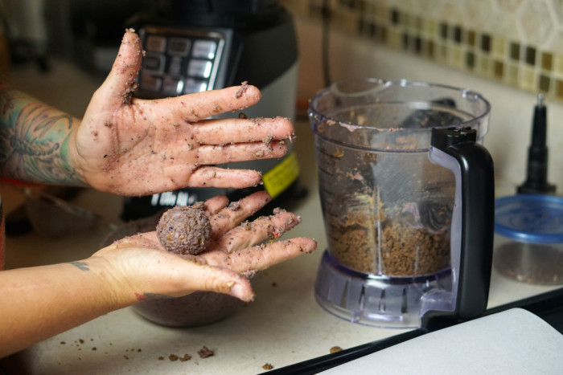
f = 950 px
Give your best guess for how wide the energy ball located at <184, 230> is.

Close to 4.0 centimeters.

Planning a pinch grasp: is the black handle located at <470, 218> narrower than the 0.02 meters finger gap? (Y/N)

N.

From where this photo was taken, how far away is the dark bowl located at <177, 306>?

Depth: 82.9 centimeters.

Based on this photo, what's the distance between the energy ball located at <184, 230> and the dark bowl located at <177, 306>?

approx 9.1 centimeters

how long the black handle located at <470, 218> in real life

It's 15.0 centimeters long.

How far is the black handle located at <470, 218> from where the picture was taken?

Roughly 75.7 centimeters from the viewpoint.

